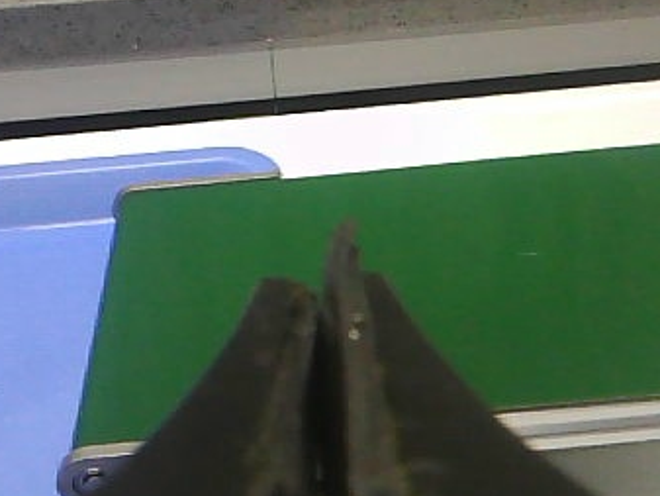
> Which of the spot at 604,220 and the spot at 406,34 is at the greater distance from the camera?
the spot at 406,34
> Which of the spot at 30,414 and the spot at 202,475 is at the greater distance from the camera?
the spot at 30,414
> Which of the spot at 322,418 and the spot at 265,271 is at the greater distance from the camera?
the spot at 265,271
> How far is the spot at 353,55 from me, looking through this camera?
roughly 23.9 in
> Please compute the straight-line distance between the spot at 265,271 and the spot at 353,55.
roughly 9.6 in
> I'm wondering how far the spot at 322,418 is from the spot at 604,220.
roughly 13.2 in
